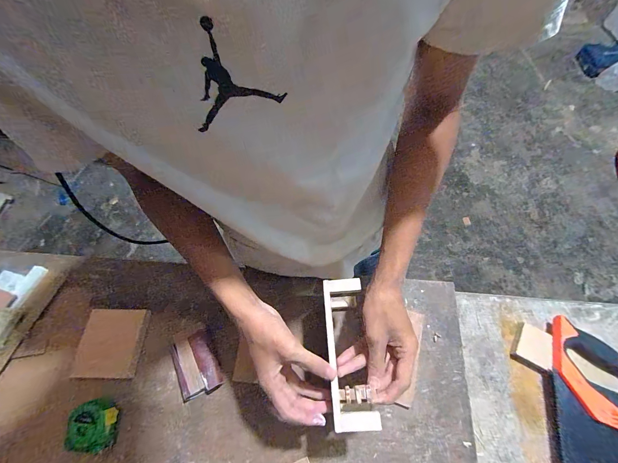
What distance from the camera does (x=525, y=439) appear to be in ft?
1.435

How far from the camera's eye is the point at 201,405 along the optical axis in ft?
1.491

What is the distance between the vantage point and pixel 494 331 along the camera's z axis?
511mm

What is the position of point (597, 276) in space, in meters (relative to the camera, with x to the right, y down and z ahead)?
(1.415, 0.222, 1.334)

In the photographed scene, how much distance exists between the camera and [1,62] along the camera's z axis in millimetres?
172

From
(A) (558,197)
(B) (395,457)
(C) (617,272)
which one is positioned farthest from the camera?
(A) (558,197)

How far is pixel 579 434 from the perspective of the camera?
16.32 inches

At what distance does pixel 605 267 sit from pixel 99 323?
2081 millimetres

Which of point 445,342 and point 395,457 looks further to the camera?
point 445,342

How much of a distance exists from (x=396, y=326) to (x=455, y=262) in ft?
4.085

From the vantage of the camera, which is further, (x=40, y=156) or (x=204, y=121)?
(x=40, y=156)

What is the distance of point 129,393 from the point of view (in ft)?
1.525

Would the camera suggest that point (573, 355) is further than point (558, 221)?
No

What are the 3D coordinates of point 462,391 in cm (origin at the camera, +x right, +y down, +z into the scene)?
(24.3, 25.4, 43.0)

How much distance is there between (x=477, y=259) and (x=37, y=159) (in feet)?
5.623

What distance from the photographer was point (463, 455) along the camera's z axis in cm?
39.4

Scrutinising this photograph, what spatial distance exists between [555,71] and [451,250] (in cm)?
179.6

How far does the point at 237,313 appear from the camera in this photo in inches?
13.42

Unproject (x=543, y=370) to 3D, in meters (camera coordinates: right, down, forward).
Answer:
(0.399, 0.236, 0.462)

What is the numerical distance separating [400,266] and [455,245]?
1.296 metres

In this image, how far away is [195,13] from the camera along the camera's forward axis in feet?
0.509

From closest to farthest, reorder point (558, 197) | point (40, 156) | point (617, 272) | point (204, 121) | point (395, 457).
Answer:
point (204, 121)
point (395, 457)
point (40, 156)
point (617, 272)
point (558, 197)

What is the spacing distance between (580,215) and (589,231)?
9.7 cm
